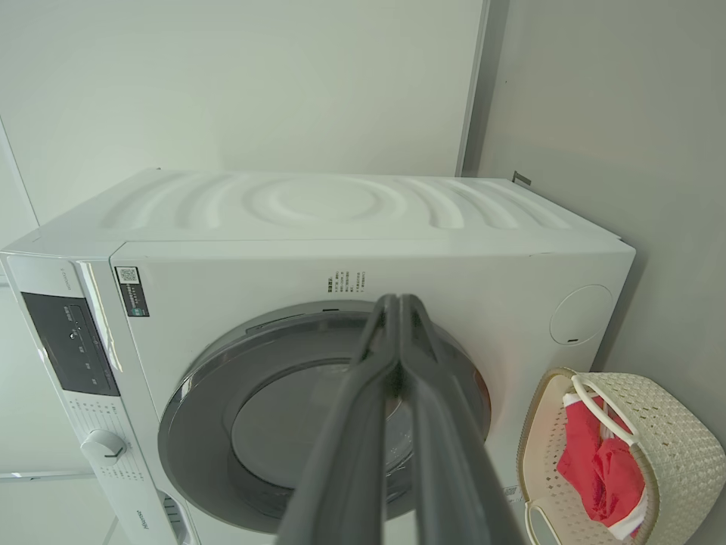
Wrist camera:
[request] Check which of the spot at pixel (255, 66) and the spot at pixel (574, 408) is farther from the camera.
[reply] Looks like the spot at pixel (255, 66).
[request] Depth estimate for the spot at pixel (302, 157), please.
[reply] Roughly 0.987 metres from the viewpoint.
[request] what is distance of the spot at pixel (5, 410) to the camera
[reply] 1.175 metres from the camera.
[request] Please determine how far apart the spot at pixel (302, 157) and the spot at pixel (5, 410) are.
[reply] 1.243 metres or so.
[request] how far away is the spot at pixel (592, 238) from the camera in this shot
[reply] Roughly 0.518 metres from the viewpoint.
